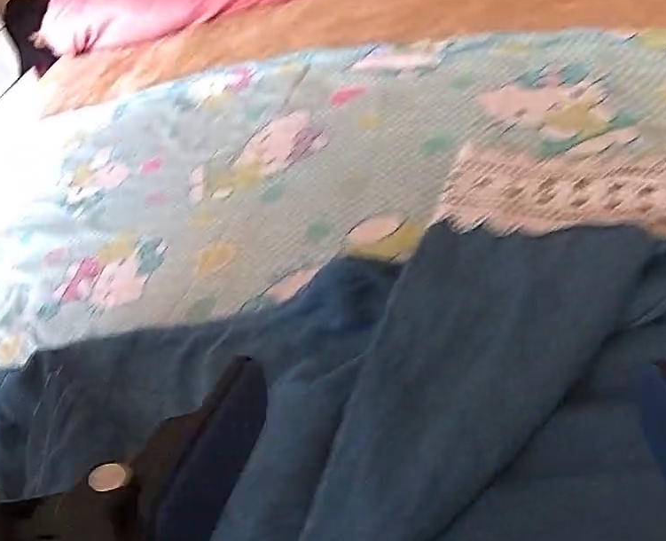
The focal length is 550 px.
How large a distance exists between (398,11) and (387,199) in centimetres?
32.0

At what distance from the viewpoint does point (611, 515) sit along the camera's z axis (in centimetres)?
17.1

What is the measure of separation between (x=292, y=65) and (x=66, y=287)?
31.5 centimetres

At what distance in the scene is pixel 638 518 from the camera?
165 mm

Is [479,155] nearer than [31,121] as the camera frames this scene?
Yes

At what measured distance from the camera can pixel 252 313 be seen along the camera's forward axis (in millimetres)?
326

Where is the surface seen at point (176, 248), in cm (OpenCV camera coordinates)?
(-12.4, -1.5, 41.9)

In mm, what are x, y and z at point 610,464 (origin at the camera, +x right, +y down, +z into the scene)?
(104, 78, 183)

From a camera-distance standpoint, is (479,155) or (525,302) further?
(479,155)

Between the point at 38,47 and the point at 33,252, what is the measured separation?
1.605 m

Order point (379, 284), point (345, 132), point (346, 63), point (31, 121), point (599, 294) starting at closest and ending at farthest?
1. point (599, 294)
2. point (379, 284)
3. point (345, 132)
4. point (346, 63)
5. point (31, 121)

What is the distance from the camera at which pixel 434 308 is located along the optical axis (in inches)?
9.67

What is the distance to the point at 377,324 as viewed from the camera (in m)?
0.276

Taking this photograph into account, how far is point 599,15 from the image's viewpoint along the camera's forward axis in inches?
16.25

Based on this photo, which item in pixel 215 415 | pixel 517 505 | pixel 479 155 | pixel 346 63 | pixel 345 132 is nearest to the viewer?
pixel 215 415

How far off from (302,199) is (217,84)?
282mm

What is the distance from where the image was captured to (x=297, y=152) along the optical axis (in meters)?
0.433

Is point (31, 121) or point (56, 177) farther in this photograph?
point (31, 121)

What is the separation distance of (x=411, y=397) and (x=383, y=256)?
0.113m

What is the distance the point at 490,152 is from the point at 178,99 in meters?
0.418

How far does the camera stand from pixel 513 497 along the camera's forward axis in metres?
0.192

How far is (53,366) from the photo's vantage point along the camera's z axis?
0.315 metres

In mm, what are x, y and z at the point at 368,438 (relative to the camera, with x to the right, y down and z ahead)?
(13, 70, 219)
